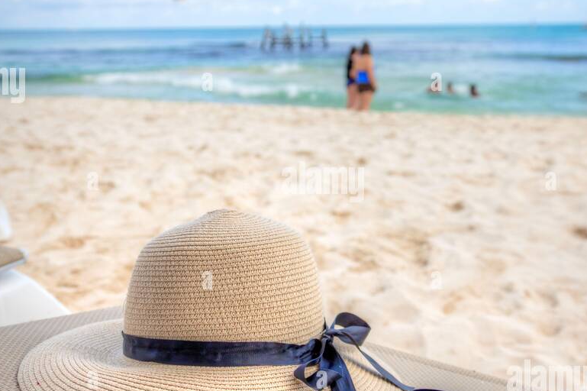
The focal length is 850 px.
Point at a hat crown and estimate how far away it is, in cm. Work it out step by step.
Location: (225, 282)
Edge pixels: (130, 285), (318, 280)
Size in pixels = √((318 - 130)² + (285 - 280)²) = 188 px
Physical size ≈ 16.1 cm
Depth = focal length × physical size / size in pixels = 850 × 16.1 / 188 = 72.8 cm
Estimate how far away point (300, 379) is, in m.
0.716
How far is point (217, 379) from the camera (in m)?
0.703
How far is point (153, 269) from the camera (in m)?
0.733
